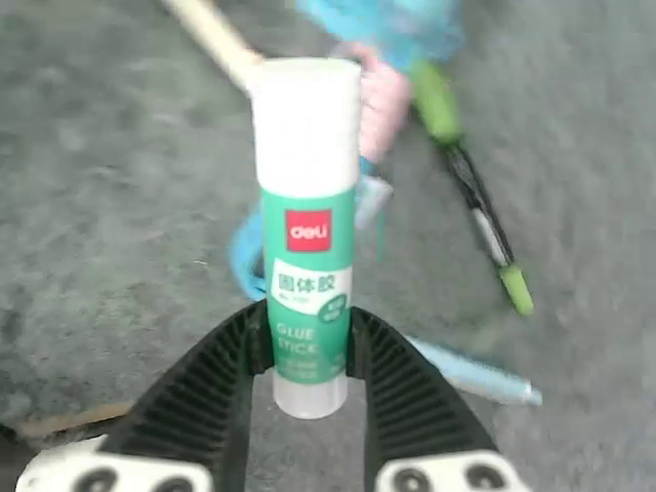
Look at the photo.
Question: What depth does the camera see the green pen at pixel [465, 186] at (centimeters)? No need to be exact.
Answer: 23

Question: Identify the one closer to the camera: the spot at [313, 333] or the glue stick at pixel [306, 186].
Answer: glue stick at pixel [306, 186]

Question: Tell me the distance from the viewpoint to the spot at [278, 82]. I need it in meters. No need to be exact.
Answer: 0.09

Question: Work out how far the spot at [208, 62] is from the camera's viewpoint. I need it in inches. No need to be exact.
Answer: 8

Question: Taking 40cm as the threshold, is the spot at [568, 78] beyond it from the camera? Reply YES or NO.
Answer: NO

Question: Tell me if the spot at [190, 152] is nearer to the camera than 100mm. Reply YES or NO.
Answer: NO

